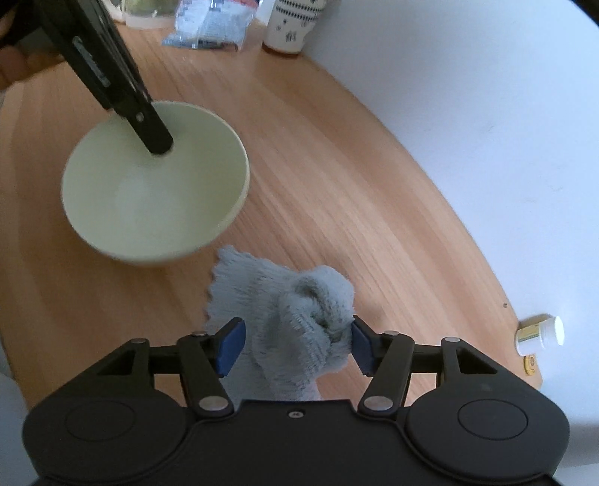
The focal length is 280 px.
Straight-line distance, the point at (225, 471) to the point at (172, 79), in millimetres? Number only. -> 386
camera to the point at (408, 233) distance pls
Report lengths in millimetres. Number only. -> 294
the point at (474, 76) vs the point at (385, 68), which is further away -> point at (385, 68)
Checking: how far is the point at (395, 121) from my camera right now, in millimetres? Number only. -> 340
Given the point at (225, 471) and the point at (172, 79), return the one farther from the camera. -> point at (172, 79)
please estimate depth for the point at (246, 115)
Report lengths in millimetres. Number only. -> 284
How far apart, point to point, are the point at (395, 121) and the point at (246, 115), in millimetres? Number only. -> 206
Measure the point at (474, 76) to the point at (385, 68), straight line. Report lengths in millimetres. Number only. -> 131
